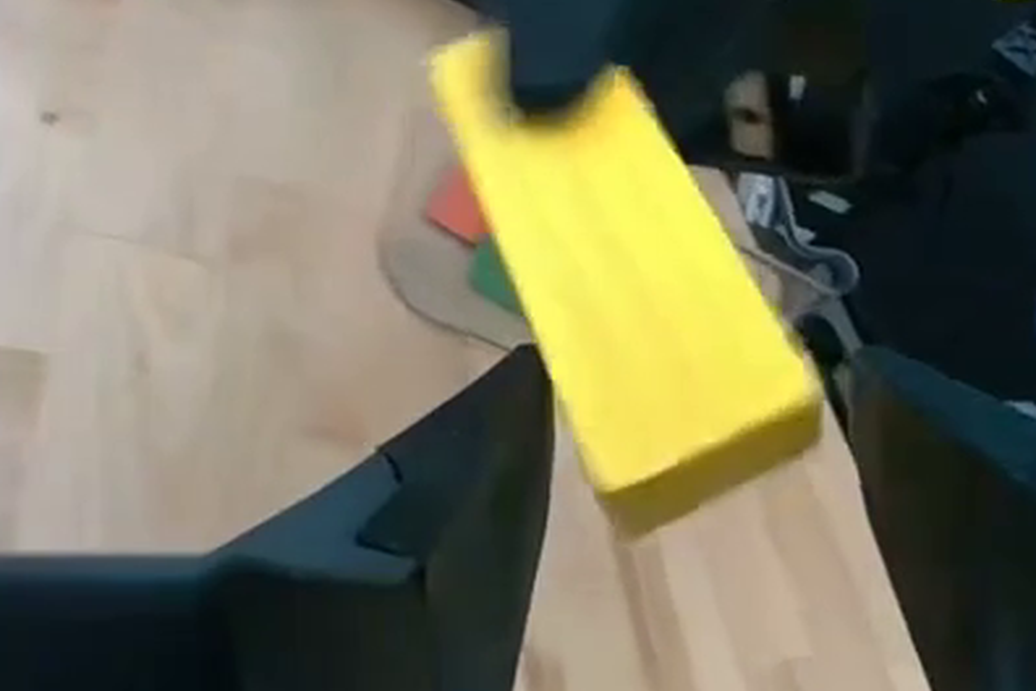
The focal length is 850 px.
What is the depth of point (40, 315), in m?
0.240
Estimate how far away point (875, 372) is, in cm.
9.6
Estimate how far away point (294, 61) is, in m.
0.380
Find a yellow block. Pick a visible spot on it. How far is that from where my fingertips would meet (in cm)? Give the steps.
Where the fingertips would meet: at (700, 401), depth ≈ 11.0 cm
Yellow block: at (681, 375), depth ≈ 8.6 cm
Ahead = object depth - fingertip depth = 8.6 - 11.0 = -2.4 cm
Right of the fingertips ≈ -0.4 cm
Down from the fingertips ≈ -0.7 cm
Straight-line distance = √(ahead² + right² + down²) = √((-2.4)² + (-0.4)² + (-0.7)²) = 2.5 cm
